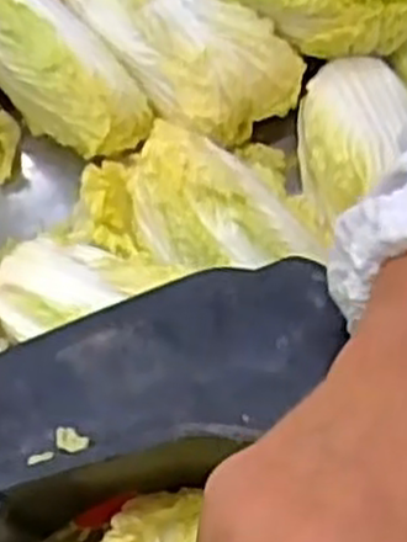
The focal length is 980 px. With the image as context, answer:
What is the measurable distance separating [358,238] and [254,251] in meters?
0.17

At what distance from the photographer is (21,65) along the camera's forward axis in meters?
0.55

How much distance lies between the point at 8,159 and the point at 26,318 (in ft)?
0.39

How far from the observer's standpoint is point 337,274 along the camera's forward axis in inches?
14.12

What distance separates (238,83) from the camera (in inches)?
21.75

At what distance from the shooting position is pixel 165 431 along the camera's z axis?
1.234 feet

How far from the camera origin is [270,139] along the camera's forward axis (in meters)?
0.59

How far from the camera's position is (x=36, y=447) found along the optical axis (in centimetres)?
38.2

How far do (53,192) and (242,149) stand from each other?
0.12 m

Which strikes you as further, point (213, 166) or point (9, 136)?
point (9, 136)

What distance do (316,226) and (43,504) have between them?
0.22m

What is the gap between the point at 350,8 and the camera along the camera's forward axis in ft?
1.73

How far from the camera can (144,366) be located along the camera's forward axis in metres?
0.39

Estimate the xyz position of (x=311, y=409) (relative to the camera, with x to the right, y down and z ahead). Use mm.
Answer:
(31, 40, 276)

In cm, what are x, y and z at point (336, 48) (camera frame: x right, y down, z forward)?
(7.3, -12.0, 55.0)

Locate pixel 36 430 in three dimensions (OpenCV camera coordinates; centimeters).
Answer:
(-6.6, 6.3, 38.5)

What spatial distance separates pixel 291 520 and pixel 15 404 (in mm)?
175

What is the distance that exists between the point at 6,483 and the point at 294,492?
0.16 meters

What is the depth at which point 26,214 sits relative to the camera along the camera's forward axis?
60.2cm
